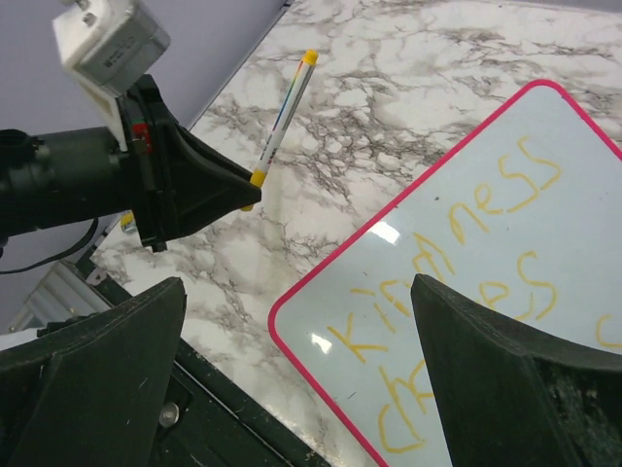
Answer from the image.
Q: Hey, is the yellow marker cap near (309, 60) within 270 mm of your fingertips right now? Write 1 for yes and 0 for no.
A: 1
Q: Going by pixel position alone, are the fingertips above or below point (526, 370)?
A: above
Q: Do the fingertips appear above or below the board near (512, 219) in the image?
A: below
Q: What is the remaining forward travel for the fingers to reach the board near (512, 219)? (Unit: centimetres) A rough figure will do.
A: 15 cm
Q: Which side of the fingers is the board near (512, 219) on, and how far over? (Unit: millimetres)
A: 184 mm to the right
